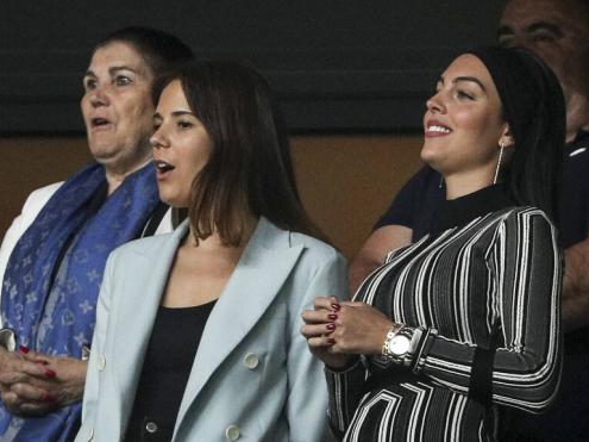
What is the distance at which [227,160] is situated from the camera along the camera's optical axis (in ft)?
26.9

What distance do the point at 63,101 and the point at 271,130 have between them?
3.35 metres

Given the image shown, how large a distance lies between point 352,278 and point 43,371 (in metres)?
0.94

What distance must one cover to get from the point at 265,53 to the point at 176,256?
3.33 metres

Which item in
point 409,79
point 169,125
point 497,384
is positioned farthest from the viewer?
point 409,79

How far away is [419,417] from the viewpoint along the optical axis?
7.19 metres

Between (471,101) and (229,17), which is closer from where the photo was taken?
(471,101)

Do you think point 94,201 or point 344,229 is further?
point 344,229

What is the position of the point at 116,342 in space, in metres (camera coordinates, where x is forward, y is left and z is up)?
(7.95, 0.36, -0.24)

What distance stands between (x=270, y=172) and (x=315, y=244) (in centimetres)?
26

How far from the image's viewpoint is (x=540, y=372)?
23.0 feet

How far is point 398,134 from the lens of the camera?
1141cm

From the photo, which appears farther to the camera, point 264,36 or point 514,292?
point 264,36

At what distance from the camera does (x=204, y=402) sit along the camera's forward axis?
25.4 feet

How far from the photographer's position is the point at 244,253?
26.6 feet

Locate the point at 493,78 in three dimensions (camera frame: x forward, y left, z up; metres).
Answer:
(7.79, -0.39, 0.28)

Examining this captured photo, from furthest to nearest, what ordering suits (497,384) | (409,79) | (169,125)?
1. (409,79)
2. (169,125)
3. (497,384)

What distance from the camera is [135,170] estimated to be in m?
9.35

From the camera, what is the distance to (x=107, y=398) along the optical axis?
7853 millimetres

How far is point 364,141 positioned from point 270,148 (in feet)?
10.5

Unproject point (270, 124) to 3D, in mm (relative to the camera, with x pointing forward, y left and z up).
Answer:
(8281, 50, 202)

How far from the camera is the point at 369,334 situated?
7175 mm

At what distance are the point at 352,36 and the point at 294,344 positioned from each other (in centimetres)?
366
